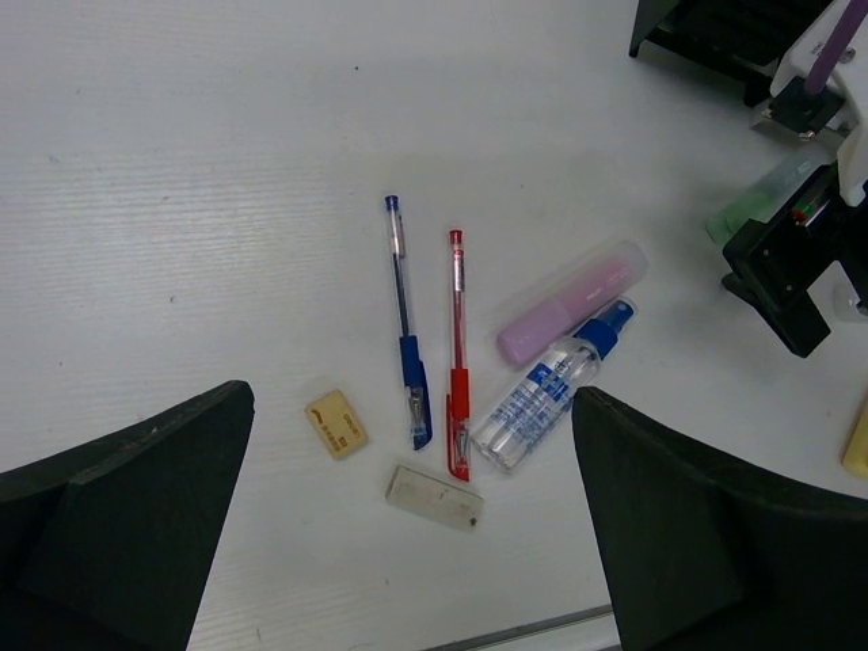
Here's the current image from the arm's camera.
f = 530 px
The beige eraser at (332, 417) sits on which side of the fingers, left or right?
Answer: Left, judging by the image.
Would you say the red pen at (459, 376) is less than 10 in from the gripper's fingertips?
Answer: yes
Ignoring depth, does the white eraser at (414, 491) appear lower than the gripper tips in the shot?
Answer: Yes.
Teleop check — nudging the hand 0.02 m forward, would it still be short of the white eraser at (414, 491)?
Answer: yes
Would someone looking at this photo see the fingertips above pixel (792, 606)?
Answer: Yes.
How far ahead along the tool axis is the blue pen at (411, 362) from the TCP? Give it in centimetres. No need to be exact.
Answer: Estimated 10 cm.
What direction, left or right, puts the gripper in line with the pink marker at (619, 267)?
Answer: Pretty sure it's right.
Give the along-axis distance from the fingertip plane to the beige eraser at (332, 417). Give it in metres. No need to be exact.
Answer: 0.06 m from the fingertips.
